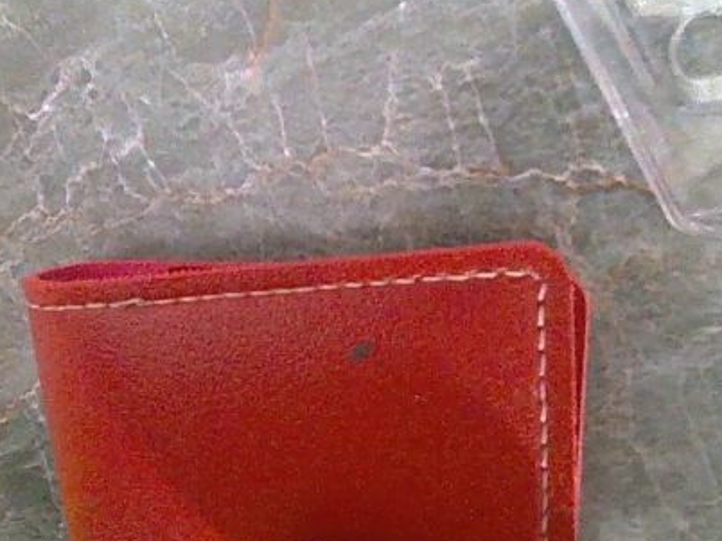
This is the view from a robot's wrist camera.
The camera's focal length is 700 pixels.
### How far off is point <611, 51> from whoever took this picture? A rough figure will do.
9 cm.

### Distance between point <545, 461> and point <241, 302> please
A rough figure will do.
4 cm.

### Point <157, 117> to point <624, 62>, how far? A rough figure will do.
6 cm.

